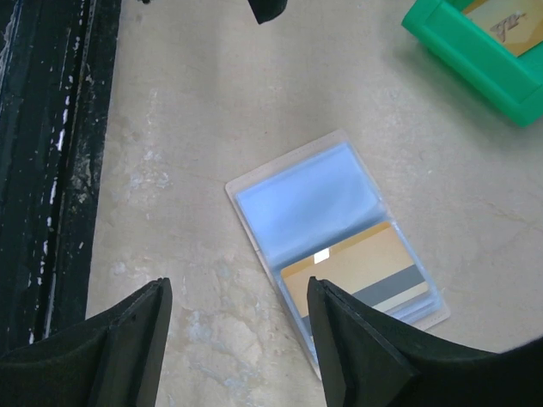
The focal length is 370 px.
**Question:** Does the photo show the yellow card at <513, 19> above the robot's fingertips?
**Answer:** Yes.

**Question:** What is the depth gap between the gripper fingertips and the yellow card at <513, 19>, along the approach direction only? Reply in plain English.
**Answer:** The forward distance from the fingertips along the approach axis to the yellow card at <513, 19> is 24.3 centimeters.

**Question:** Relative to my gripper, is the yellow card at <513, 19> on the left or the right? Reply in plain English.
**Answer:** Measured against the claw, the yellow card at <513, 19> lies right.

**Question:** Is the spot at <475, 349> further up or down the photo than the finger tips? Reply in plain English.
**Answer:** The spot at <475, 349> is further down in the photo.

